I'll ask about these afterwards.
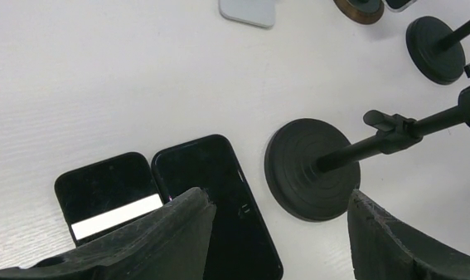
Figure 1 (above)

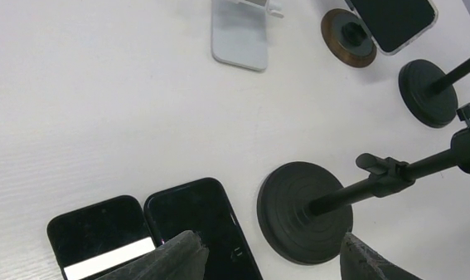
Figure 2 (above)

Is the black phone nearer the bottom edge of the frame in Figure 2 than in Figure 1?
Yes
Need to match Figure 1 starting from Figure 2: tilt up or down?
Down
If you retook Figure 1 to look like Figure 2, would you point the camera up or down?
Up
